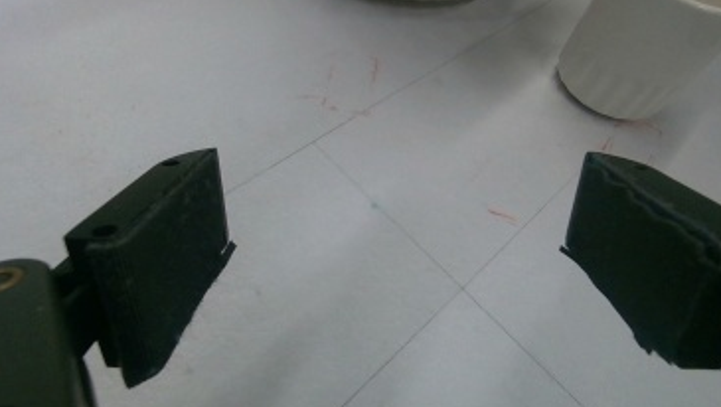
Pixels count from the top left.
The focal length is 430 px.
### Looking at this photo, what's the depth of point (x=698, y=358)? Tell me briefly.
Maybe 68 millimetres.

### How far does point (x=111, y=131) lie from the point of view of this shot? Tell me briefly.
185 millimetres or so.

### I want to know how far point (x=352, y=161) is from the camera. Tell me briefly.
Looks like 195 millimetres.

